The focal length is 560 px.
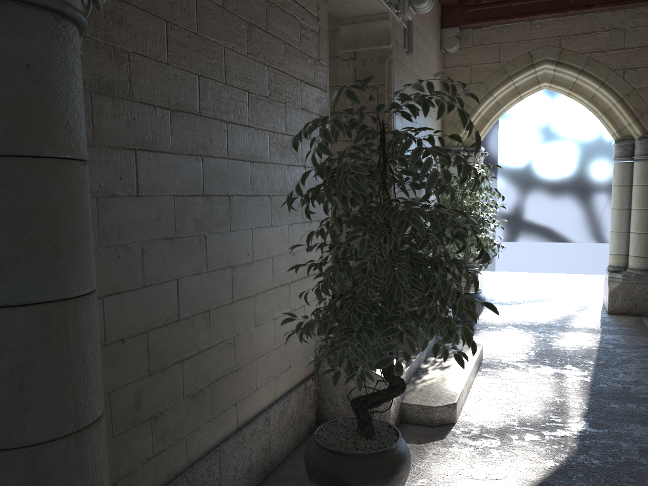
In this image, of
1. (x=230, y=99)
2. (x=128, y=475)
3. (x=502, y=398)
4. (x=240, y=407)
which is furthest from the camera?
(x=502, y=398)

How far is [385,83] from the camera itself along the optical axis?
13.8ft

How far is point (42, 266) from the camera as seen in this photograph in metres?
0.90

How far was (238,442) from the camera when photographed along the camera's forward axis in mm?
2217

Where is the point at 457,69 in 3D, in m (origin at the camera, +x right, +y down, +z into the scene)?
(1.41, -2.11, 5.94)

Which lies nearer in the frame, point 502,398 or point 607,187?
point 502,398

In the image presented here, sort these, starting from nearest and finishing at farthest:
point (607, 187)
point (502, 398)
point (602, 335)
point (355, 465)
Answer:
point (355, 465)
point (502, 398)
point (602, 335)
point (607, 187)

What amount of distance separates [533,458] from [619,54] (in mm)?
4437

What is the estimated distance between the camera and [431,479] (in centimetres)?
242

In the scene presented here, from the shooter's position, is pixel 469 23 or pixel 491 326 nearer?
pixel 491 326

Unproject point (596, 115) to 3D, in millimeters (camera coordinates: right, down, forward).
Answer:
(2772, -1563, 5703)

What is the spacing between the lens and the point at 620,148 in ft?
18.4

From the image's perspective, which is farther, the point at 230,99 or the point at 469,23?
the point at 469,23

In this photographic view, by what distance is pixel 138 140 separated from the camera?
1.65 m

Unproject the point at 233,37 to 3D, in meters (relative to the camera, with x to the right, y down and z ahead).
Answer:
(-0.34, -0.87, 2.11)

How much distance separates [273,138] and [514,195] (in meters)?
5.93

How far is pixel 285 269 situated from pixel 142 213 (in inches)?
39.6

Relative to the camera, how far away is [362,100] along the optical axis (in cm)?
428

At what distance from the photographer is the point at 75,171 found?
0.94 metres

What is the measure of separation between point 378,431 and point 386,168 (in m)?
1.00

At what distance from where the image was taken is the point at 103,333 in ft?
5.07

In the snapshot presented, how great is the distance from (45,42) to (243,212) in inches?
53.4

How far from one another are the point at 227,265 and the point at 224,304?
0.15 meters
